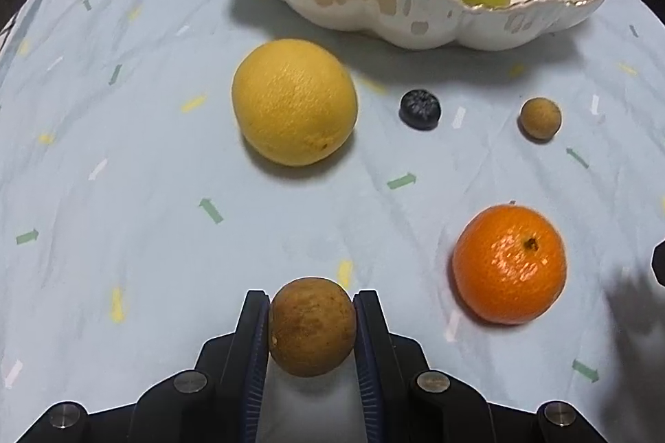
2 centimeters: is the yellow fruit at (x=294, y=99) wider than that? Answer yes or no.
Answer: Yes.
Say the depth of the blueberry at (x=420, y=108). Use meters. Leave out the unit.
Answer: 0.203
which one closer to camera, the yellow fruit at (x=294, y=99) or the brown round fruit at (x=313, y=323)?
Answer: brown round fruit
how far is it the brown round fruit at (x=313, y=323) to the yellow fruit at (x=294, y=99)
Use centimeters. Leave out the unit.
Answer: 9.5
